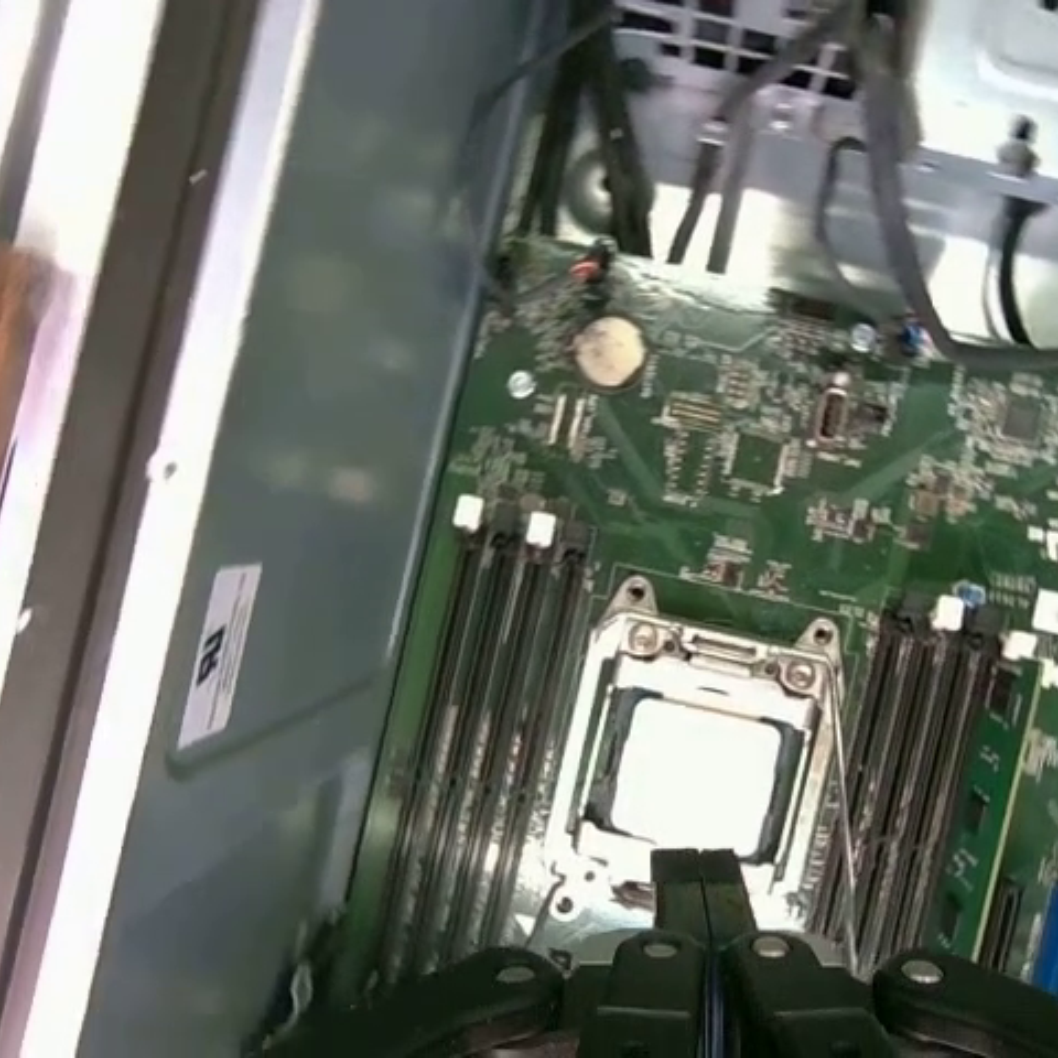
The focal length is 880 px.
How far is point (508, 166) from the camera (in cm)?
25.7
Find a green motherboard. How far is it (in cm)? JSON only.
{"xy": [1010, 578], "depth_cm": 25.6}
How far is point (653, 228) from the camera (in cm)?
27.2
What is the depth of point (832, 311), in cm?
25.2
